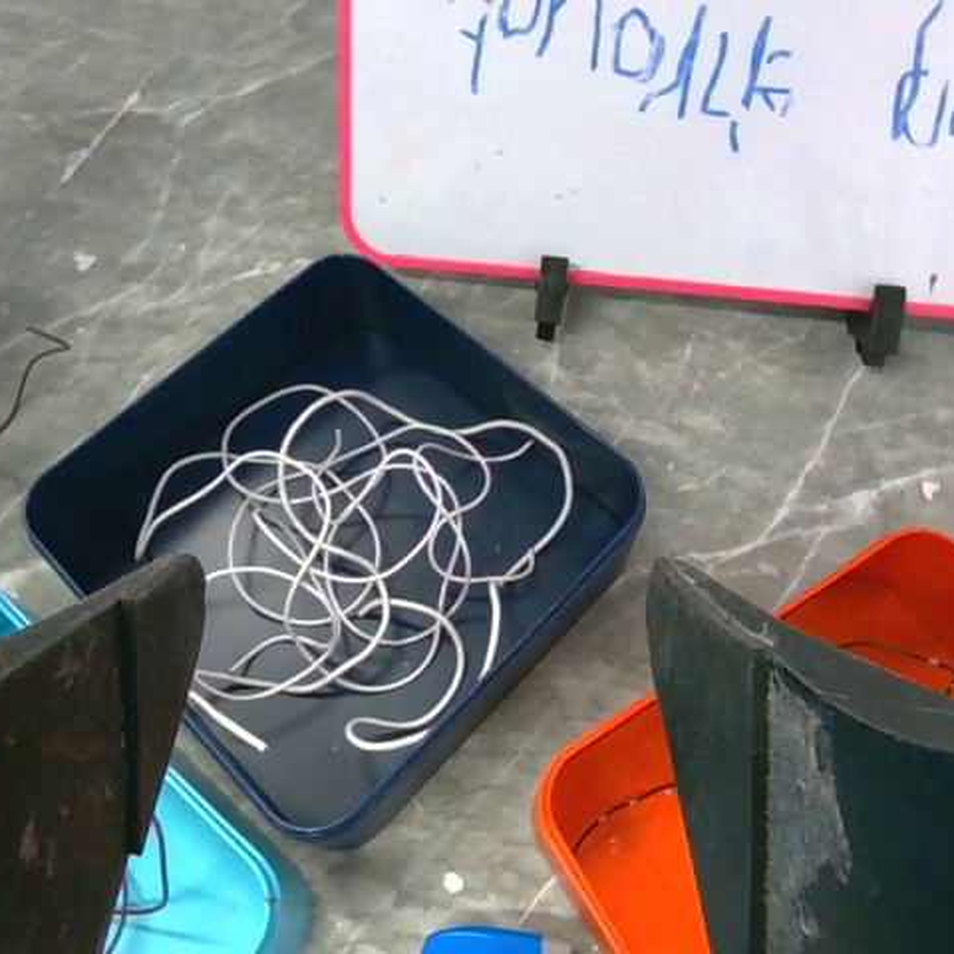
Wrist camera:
Must the end effector translate rightward to align with the orange tray at x=911, y=605?
yes
Do I correct left or right to get aligned with the navy tray at x=342, y=332? Answer in a sentence.
The side of the gripper that the navy tray at x=342, y=332 is on is the left.
How far must you still advance to be level with the orange tray at x=911, y=605 (inches)? Answer in a sentence.
Only counting the approach direction, the orange tray at x=911, y=605 is forward of the fingertip plane by 4.1 inches.
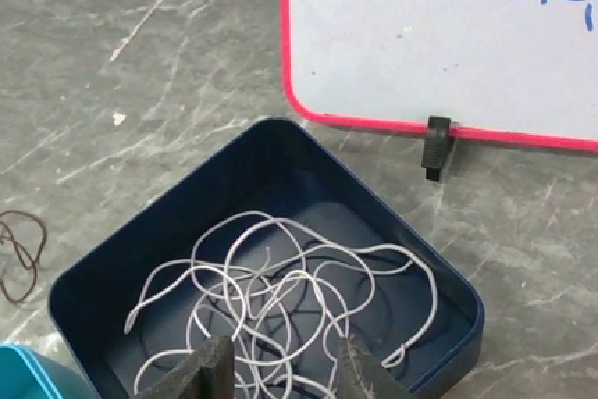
Must the end effector translate rightward to align with the navy tray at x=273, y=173?
no
How far must you still advance to be level with the navy tray (inches)? Answer in a sentence.
Only counting the approach direction, the navy tray is forward of the fingertip plane by 9.2 inches.
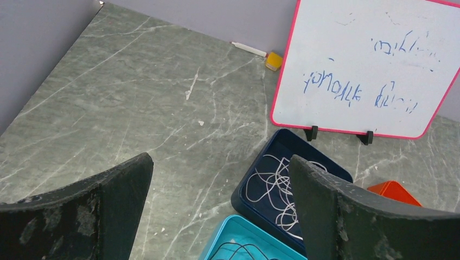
Must the end effector translate rightward to align with the navy tray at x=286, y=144?
yes
How far must you still advance to be level with the navy tray (inches)? Answer in a sentence.
Only counting the approach direction, the navy tray is forward of the fingertip plane by 8.9 inches.
